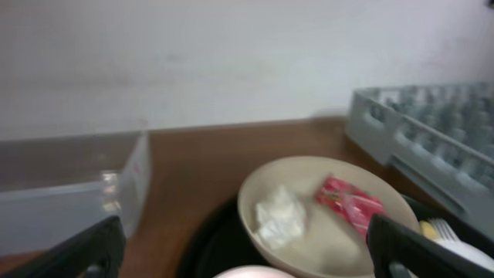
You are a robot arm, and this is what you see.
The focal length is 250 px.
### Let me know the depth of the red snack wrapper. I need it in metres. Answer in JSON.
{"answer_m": 0.348}

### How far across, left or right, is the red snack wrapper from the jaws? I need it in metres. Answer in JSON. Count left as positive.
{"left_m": -0.127}

